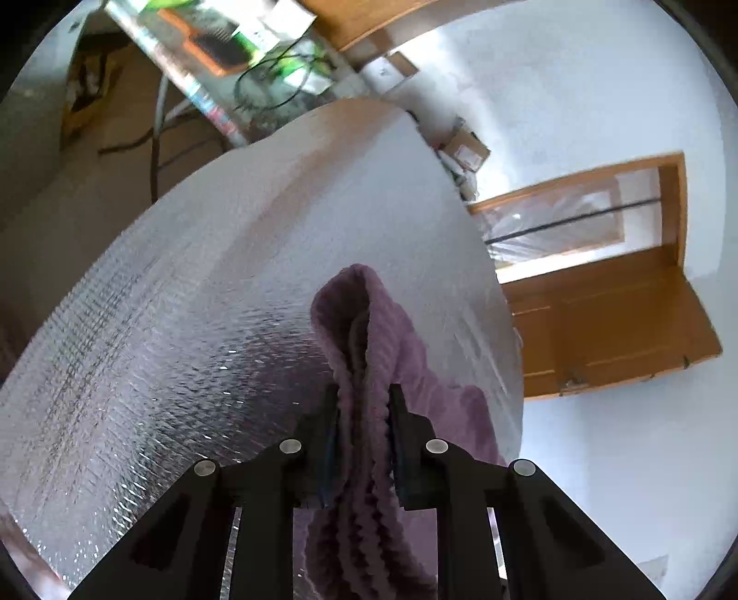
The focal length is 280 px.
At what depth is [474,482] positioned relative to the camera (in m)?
0.06

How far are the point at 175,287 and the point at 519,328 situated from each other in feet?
6.21

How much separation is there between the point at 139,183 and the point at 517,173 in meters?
1.60

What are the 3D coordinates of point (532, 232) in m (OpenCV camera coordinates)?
(1.162, -0.592, 1.707)

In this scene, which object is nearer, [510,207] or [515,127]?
[515,127]

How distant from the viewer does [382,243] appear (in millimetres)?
272

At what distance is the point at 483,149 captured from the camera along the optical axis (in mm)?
1102

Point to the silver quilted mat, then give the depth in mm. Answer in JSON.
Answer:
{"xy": [161, 323], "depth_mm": 115}

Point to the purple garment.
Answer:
(369,333)

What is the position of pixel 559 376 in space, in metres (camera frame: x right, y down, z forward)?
(1.037, 0.327, 1.262)

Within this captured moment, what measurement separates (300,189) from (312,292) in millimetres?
83

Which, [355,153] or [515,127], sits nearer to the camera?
[355,153]

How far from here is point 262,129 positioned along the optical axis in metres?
0.33

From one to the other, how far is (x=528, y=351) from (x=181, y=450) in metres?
1.77

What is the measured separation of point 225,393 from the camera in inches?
5.14

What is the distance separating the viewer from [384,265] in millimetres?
268

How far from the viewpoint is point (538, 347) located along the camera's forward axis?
148.4 cm

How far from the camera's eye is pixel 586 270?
5.272ft

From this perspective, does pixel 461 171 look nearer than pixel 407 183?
No
